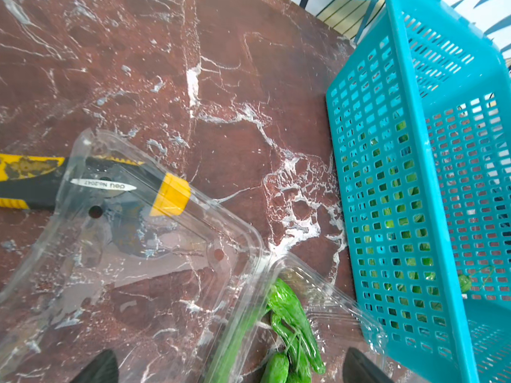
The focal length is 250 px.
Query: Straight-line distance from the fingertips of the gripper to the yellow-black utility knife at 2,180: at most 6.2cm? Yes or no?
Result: no
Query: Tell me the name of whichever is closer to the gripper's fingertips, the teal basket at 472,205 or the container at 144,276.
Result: the container
